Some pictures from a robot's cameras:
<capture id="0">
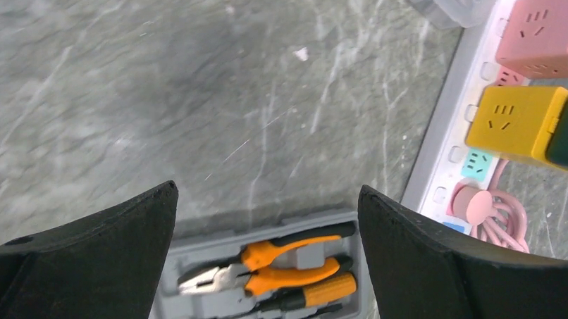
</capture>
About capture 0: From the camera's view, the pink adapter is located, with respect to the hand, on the right.
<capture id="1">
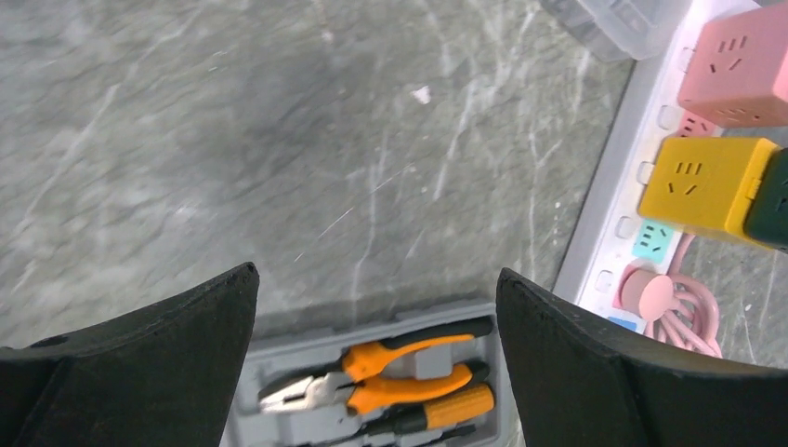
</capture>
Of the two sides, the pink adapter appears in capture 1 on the right.
